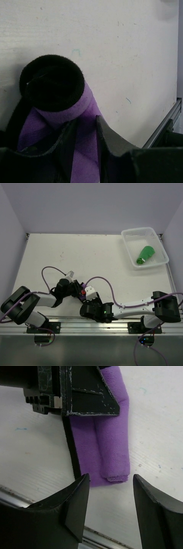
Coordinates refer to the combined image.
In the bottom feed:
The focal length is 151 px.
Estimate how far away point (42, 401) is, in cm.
12.0
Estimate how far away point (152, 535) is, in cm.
8.0
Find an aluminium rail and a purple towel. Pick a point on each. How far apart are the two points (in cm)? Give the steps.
Aluminium rail: at (101, 541), depth ~ 21.6 cm
Purple towel: at (110, 442), depth ~ 19.4 cm
Gap in the image plane ~ 14.1 cm
Depth gap = 21.6 - 19.4 = 2.2 cm
Total distance = sqrt(gap in the image plane**2 + depth gap**2) = sqrt(14.1**2 + 2.2**2) = 14.3 cm
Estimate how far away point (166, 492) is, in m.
0.231
